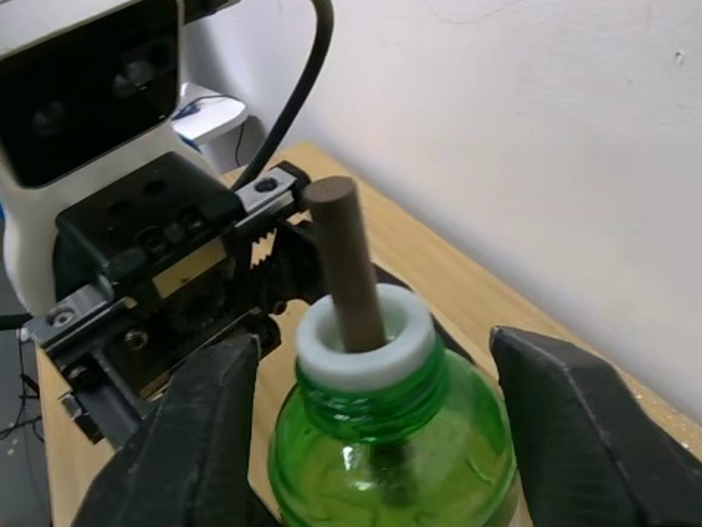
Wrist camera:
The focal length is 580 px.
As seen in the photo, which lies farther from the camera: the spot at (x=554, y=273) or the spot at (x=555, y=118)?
spot at (x=554, y=273)
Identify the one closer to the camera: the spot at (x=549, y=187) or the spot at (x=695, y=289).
spot at (x=695, y=289)
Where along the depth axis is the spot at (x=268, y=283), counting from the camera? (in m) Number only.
0.161
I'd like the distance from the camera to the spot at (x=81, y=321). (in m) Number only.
0.125
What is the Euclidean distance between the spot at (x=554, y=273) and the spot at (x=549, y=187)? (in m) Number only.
0.055
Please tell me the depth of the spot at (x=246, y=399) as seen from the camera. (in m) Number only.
0.085
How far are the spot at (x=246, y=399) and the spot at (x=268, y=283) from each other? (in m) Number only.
0.078
